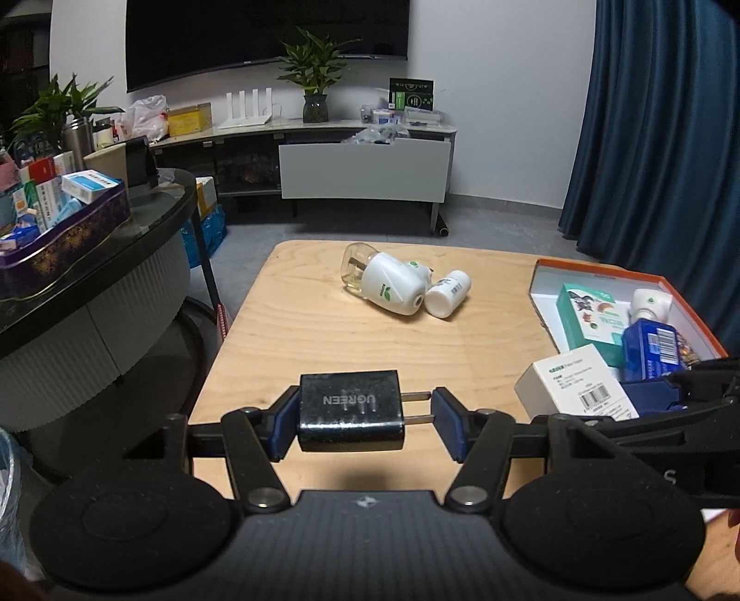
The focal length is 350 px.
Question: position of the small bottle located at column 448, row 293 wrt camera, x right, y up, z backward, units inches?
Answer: (3.0, 0.9, -13.1)

